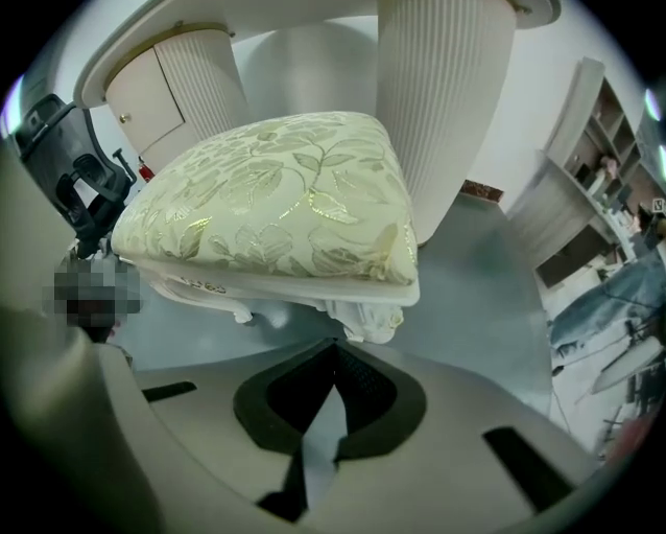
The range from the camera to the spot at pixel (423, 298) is 47 centimetres.
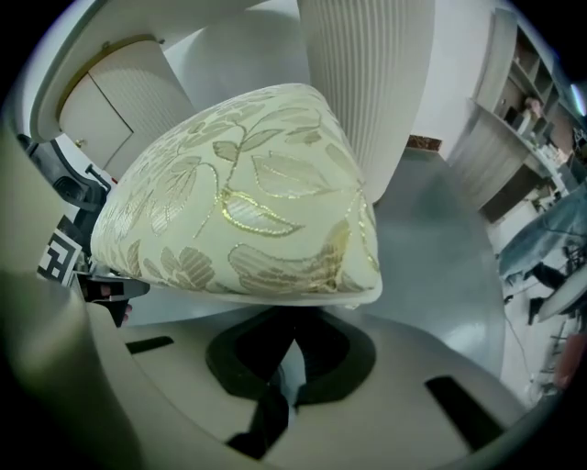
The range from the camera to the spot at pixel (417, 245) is 42 centimetres.
